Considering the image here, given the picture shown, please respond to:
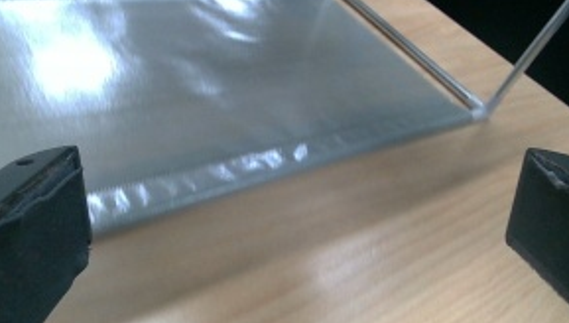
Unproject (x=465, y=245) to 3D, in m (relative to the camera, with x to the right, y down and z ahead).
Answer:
(0.131, 0.060, 0.311)

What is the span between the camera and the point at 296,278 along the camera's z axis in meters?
0.251

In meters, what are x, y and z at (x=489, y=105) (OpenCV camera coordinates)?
(0.206, -0.057, 0.437)

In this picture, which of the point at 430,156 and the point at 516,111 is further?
the point at 516,111

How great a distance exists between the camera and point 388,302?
25.9 cm

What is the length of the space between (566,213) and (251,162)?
0.784 ft

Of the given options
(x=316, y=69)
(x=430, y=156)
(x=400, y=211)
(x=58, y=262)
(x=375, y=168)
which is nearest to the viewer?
(x=58, y=262)

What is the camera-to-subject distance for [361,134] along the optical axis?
36.1cm

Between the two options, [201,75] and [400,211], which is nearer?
[400,211]

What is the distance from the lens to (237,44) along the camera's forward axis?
405mm

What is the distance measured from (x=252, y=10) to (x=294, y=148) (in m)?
0.205

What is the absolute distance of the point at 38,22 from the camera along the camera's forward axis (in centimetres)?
34.3

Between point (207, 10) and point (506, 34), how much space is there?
37.68 inches

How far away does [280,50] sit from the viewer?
1.376 ft

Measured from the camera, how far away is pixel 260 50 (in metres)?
0.409

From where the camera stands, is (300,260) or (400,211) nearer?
(300,260)

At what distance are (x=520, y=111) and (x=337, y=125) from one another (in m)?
0.249

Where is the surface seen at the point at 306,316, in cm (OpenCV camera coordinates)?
(1.2, 8.6, 23.6)

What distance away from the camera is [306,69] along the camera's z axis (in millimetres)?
408

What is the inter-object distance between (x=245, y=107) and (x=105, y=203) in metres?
0.140

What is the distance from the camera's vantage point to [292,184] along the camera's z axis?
11.91 inches

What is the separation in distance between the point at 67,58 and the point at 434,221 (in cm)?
30.4

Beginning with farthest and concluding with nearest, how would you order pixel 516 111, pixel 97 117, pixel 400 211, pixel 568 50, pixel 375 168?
pixel 568 50 > pixel 516 111 > pixel 375 168 > pixel 400 211 > pixel 97 117
